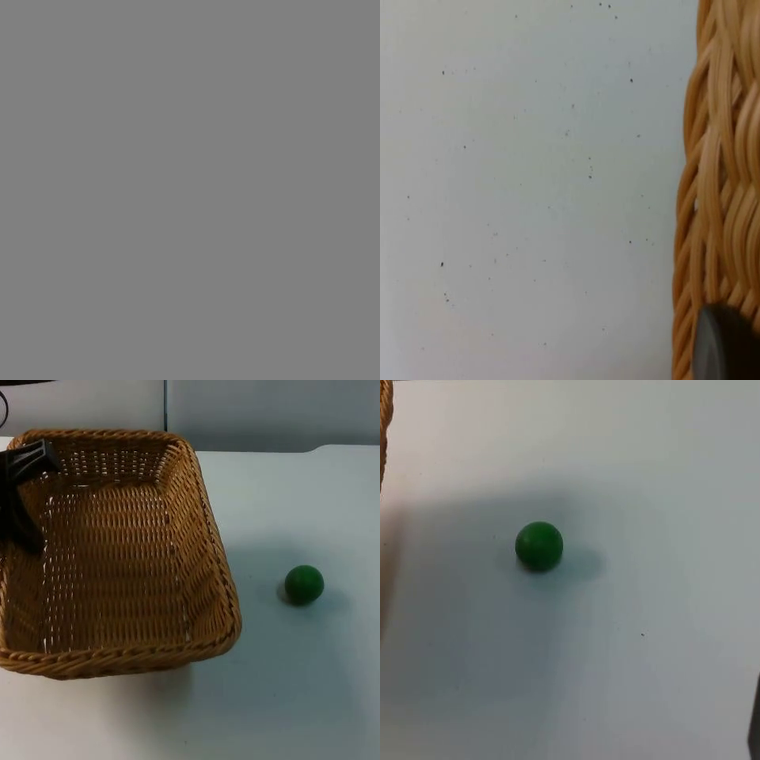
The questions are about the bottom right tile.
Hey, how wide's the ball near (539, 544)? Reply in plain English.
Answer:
Side to side, the width of the ball near (539, 544) is about 0.04 m.
